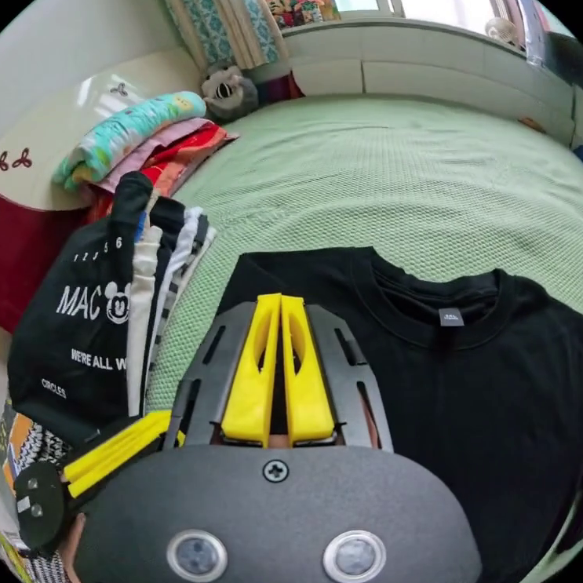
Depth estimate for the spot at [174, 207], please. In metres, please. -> 0.281 metres.
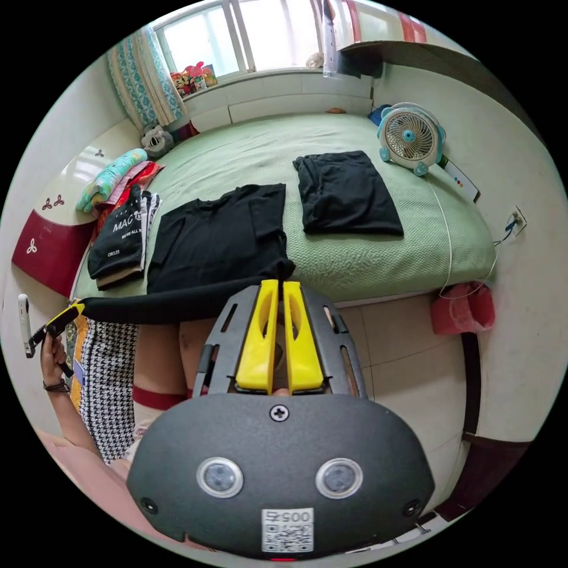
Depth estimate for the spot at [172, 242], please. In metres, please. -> 0.458 metres.
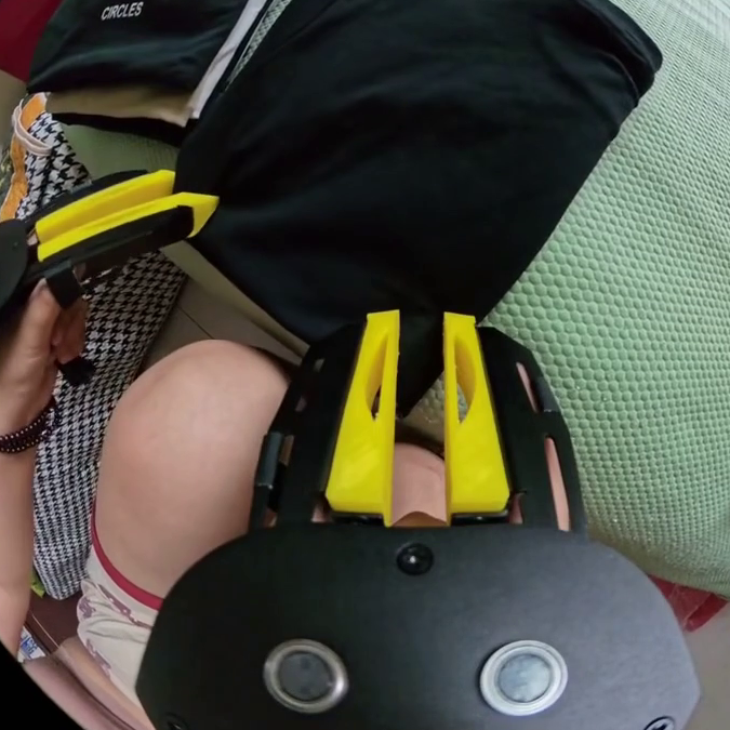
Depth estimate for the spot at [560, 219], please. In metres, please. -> 0.134 metres.
